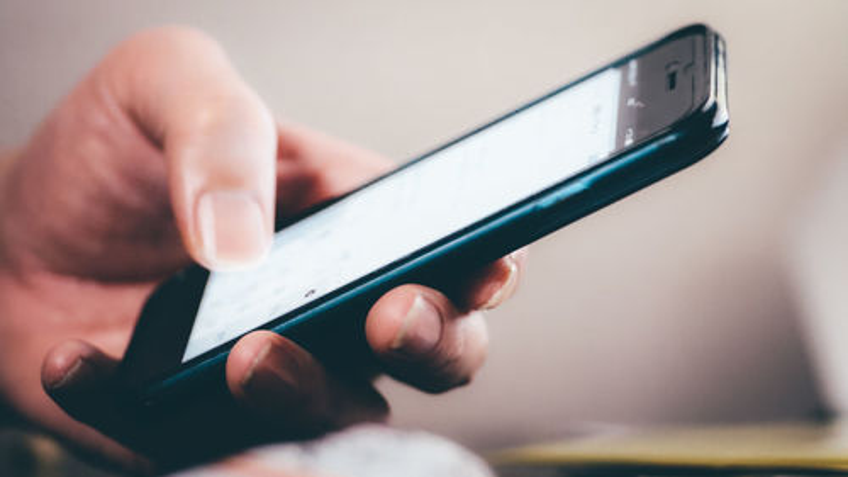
A string stretched from pixel [17, 394] to the smartphone at [440, 214] would measure 13.7 cm.
The smartphone at [440, 214] lies at roughly 13.9 cm from the camera.
Pixel [275, 370] sits 13.3 cm from the camera.
The segment joining pixel [275, 370] and pixel [114, 134] has a length of 9.4 cm.
Pixel [58, 228] appears at a camera distance of 19.8 cm.
